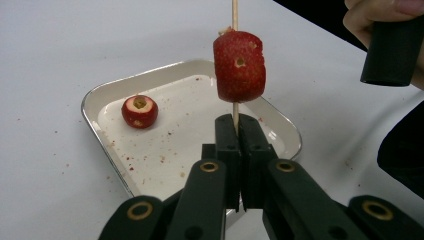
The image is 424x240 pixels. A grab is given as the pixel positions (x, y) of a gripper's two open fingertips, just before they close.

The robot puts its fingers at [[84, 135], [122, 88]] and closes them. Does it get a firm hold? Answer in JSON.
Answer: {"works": false, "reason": "misses"}

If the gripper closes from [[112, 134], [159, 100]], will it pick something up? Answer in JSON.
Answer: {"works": true}

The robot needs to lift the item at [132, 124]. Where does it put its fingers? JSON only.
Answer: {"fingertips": [[107, 119], [170, 115]]}

